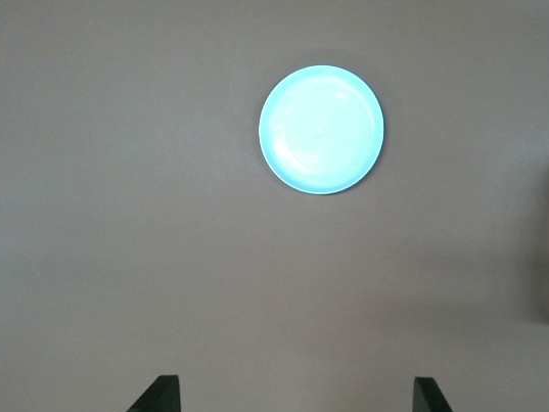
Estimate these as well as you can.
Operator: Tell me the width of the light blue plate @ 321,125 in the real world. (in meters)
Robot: I'd put it at 0.184m.
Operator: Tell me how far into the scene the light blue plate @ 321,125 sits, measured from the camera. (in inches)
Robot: 23.4in, roughly.
